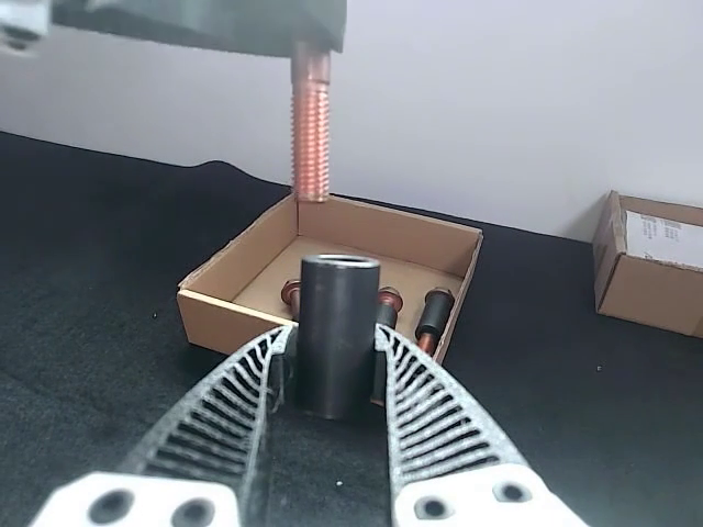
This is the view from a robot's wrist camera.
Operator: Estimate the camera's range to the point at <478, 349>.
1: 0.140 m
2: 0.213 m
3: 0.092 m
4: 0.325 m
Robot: 4: 0.325 m
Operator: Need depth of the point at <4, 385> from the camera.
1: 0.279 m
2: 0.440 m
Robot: 1: 0.279 m
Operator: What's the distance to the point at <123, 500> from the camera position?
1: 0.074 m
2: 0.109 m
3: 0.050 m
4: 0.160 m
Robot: 1: 0.074 m
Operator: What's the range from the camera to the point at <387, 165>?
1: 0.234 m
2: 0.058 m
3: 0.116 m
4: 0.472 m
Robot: 4: 0.472 m
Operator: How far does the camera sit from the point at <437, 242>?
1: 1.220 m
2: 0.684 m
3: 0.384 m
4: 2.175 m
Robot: 3: 0.384 m
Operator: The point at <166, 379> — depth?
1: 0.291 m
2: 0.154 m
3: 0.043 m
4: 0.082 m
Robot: 1: 0.291 m
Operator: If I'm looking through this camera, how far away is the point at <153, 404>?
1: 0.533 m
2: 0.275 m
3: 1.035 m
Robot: 2: 0.275 m
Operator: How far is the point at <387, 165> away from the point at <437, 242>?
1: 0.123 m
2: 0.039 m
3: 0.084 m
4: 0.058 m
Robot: 1: 0.123 m
